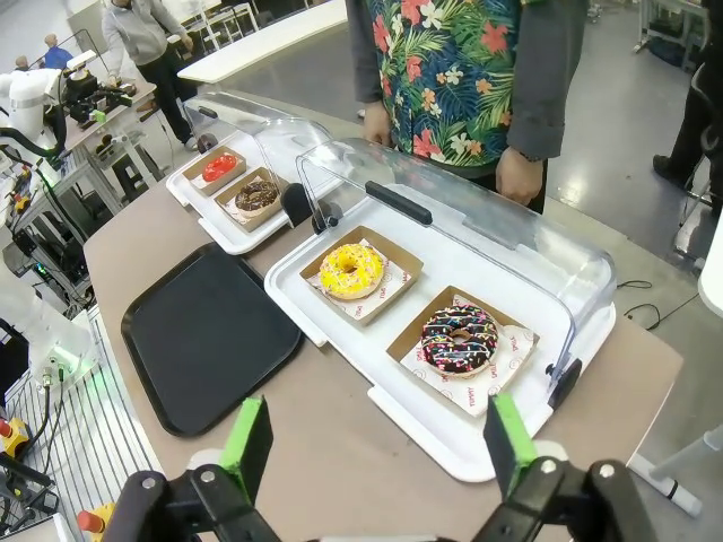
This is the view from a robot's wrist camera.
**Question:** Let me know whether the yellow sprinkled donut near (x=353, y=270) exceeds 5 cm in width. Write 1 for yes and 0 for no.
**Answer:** 1

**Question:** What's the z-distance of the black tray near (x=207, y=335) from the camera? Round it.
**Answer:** 62 cm

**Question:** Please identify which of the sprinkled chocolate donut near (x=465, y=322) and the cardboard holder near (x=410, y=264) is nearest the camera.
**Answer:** the sprinkled chocolate donut

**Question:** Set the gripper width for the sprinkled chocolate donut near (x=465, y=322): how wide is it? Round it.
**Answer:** 9 cm

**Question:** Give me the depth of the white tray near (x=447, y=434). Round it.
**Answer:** 42 cm

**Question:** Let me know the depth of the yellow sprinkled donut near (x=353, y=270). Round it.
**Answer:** 58 cm

